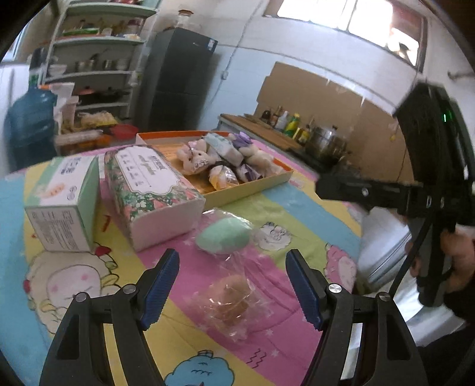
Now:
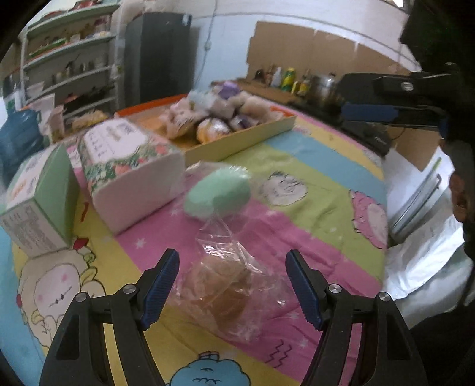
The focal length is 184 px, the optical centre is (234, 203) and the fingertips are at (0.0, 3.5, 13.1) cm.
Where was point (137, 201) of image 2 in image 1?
[162, 229]
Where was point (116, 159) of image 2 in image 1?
[154, 193]
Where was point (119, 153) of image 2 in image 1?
[156, 188]
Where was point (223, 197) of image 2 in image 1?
[229, 239]
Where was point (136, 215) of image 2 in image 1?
[157, 239]
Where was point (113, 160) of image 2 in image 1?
[151, 193]
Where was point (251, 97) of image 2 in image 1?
[259, 150]
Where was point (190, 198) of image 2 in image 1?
[203, 235]
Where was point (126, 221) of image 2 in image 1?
[148, 242]
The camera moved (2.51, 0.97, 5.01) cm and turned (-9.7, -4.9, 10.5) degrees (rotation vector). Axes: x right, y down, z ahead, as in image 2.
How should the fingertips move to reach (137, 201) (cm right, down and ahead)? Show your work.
Match in image 1: (162, 229)
Lens distortion: too large to triangulate
Estimated depth ~ 13.5 cm
Right of the camera ~ -7.9 cm
Down from the camera ~ -0.1 cm
From the fingertips = (right, down, depth) - fingertips = (-7.9, -0.1, 13.5) - (0.0, 3.5, 13.1) = (-7.9, -3.6, 0.4) cm
If I closed now, would that point be between the fingertips? no
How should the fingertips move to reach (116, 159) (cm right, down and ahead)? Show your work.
Match in image 1: (154, 193)
Lens distortion: too large to triangulate
Estimated depth ~ 11.8 cm
Right of the camera ~ -9.1 cm
Down from the camera ~ -3.4 cm
From the fingertips = (right, down, depth) - fingertips = (-9.1, -3.4, 11.8) - (0.0, 3.5, 13.1) = (-9.1, -6.9, -1.3) cm
If I closed now, would that point be between the fingertips? no
